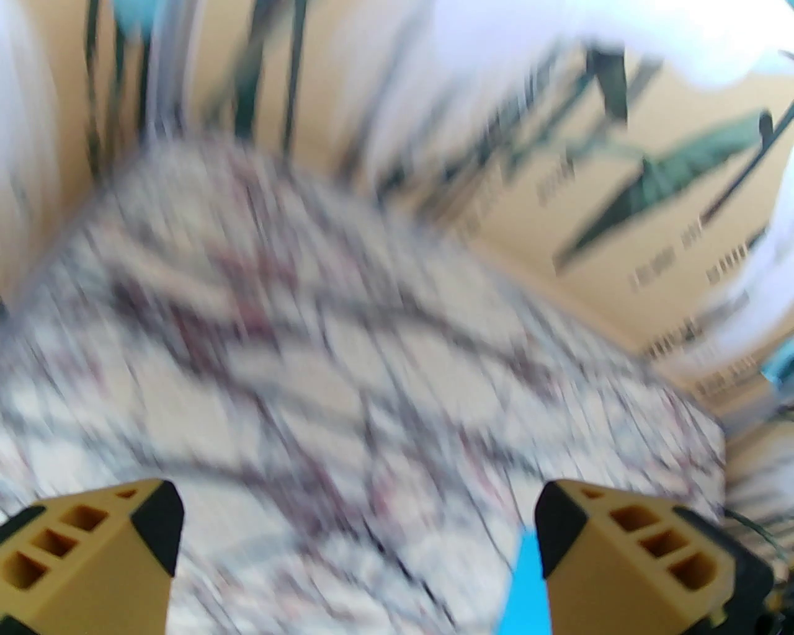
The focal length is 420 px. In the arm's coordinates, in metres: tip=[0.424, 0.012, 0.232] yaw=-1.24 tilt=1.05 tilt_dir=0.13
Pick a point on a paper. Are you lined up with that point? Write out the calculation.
Paper: at (527, 589)
Going straight down, the gripper lands at: (245, 515)
Offset right in the picture ~ 0.265 m
Offset up in the picture ~ -0.095 m
Picture right, in the arm's axes = (cos(yaw), sin(yaw)) = (cos(-1.24), sin(-1.24)) = (0.325, -0.946)
Picture up, in the arm's axes = (-sin(yaw), cos(yaw)) = (0.946, 0.325)
Move = offset right * picture right + offset up * picture up = 0.265 * (0.325, -0.946) + (-0.095) * (0.946, 0.325) = (-0.004, -0.282) m
New position = tip + move = (0.424, 0.012) + (-0.004, -0.282) = (0.420, -0.270) m
Length of the move = sqrt((-0.004)**2 + (-0.282)**2) = 0.282 m
Lined up (within 0.02 m)? 0.282 >= 0.02, so no
